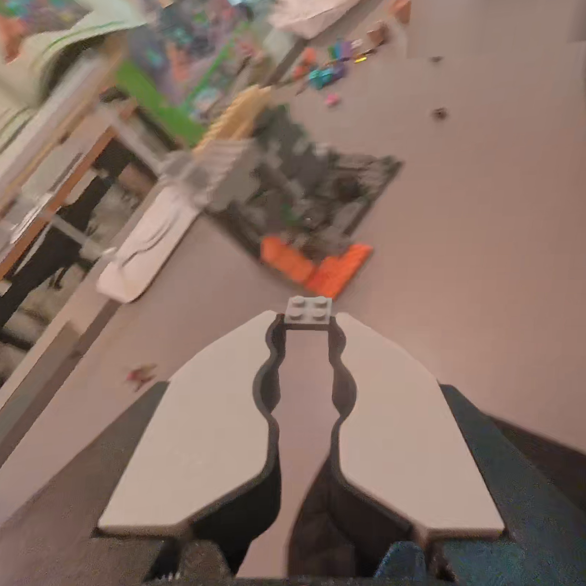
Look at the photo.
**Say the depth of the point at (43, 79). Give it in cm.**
I'd estimate 43.1 cm.

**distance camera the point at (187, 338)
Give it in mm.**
371 mm.

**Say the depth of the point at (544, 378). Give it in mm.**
I'd estimate 168 mm.

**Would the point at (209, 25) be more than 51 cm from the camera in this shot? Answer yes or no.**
Yes

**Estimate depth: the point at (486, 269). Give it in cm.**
I'd estimate 22.0 cm.

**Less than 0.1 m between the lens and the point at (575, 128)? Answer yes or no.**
No

